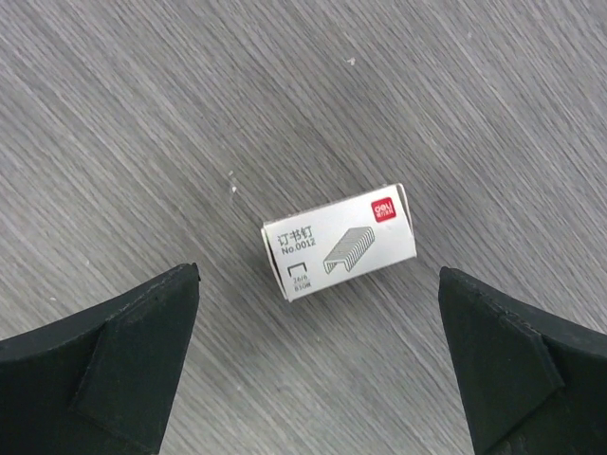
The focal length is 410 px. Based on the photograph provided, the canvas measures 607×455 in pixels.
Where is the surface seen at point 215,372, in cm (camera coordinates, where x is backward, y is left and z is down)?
(-17.0, 3.6, 6.0)

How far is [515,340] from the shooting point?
9.4 centimetres

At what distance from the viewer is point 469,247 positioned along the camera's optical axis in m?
0.177

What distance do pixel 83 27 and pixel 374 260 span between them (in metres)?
0.143

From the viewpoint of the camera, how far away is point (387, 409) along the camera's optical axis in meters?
0.177

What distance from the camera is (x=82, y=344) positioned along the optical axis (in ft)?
0.279

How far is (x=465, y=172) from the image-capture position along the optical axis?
6.91 inches

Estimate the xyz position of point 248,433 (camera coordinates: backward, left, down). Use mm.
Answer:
(-172, 23, 87)

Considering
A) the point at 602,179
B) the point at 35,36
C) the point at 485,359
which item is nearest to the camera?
the point at 485,359

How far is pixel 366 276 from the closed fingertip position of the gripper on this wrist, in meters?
0.033

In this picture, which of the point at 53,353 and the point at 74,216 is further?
the point at 74,216

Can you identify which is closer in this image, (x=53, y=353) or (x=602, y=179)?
(x=53, y=353)

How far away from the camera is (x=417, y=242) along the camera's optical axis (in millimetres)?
175

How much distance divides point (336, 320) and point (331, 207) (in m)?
0.051

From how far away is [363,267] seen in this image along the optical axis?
0.519 ft

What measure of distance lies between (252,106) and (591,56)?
154 mm

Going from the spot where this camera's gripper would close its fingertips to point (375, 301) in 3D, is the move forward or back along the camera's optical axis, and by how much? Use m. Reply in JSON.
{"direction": "forward", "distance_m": 0.025}

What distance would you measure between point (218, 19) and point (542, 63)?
14.1cm

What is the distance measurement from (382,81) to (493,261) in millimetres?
93

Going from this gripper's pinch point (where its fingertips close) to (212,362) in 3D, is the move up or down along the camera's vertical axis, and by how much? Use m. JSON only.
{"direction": "down", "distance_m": 0.037}

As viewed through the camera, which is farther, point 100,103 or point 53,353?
point 100,103

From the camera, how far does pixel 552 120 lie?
17.8cm

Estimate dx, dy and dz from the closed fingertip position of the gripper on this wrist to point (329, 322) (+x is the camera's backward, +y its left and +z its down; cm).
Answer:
(-2.4, -0.6, 2.2)

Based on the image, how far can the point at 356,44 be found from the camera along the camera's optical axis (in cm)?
17.0

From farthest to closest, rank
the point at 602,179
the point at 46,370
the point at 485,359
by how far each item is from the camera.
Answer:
the point at 602,179 > the point at 485,359 > the point at 46,370

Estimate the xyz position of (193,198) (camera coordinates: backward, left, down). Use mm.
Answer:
(-167, 44, -12)

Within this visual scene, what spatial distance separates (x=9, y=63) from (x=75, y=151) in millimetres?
39
